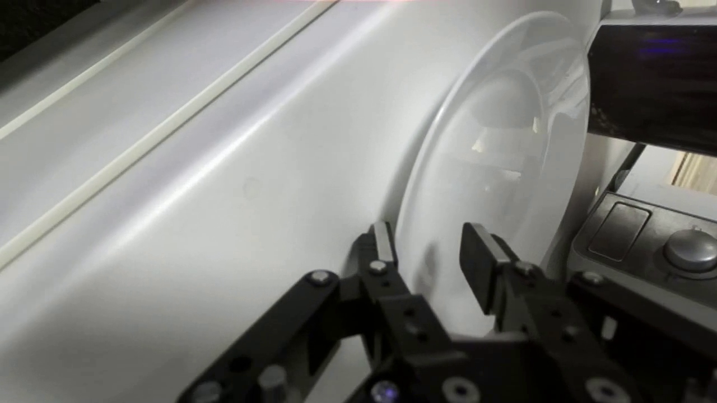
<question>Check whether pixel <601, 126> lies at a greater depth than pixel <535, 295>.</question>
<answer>yes</answer>
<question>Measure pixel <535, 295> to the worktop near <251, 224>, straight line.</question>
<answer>approx. 0.088 m</answer>
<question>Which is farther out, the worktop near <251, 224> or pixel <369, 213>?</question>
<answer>pixel <369, 213></answer>
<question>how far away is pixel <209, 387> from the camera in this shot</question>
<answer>approx. 0.079 m</answer>
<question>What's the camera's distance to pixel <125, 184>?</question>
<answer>approx. 0.117 m</answer>
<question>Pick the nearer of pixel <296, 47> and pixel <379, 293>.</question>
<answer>pixel <379, 293></answer>
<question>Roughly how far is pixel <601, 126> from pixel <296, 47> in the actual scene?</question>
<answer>approx. 0.231 m</answer>
